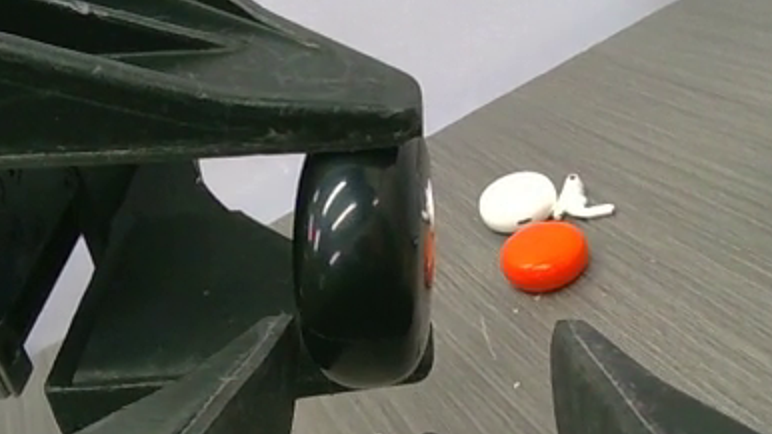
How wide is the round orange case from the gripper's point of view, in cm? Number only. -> 5.0
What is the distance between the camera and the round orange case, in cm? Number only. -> 42.8
